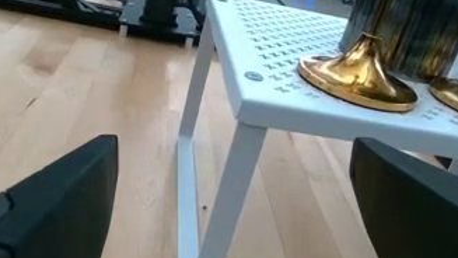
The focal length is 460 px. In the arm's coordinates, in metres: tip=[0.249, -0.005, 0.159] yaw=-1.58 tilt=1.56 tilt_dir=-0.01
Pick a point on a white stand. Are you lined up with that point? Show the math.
White stand: at (313, 103)
Where the gripper would land, going straight down: below the picture
Gap right in the picture ≈ 0.049 m
Gap up in the picture ≈ 0.103 m
Picture right, in the arm's axes = (cos(yaw), sin(yaw)) = (cos(-1.58), sin(-1.58)) = (-0.009, -1.000)
Picture up, in the arm's axes = (-sin(yaw), cos(yaw)) = (1.000, -0.009)
Move = gap right * picture right + gap up * picture up = 0.049 * (-0.009, -1.000) + 0.103 * (1.000, -0.009) = (0.103, -0.050) m
Target = tip + move = (0.249, -0.005) + (0.103, -0.050) = (0.352, -0.055) m
Length of the move = sqrt(0.103^2 + (-0.050)^2) = 0.114 m
Lined up (within 0.02 m)? 0.114 >= 0.02, so no
